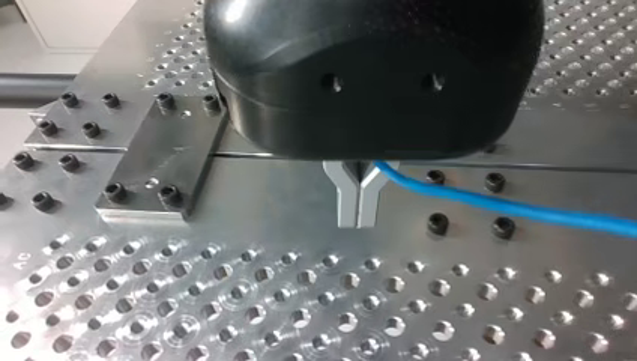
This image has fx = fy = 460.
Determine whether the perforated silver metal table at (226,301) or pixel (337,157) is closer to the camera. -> pixel (337,157)
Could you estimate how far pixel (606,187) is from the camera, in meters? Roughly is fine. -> 0.24
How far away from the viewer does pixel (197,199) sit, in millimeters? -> 249
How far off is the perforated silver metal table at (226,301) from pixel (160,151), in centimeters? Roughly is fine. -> 11
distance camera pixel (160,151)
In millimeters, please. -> 269
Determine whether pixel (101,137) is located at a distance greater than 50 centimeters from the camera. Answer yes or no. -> No
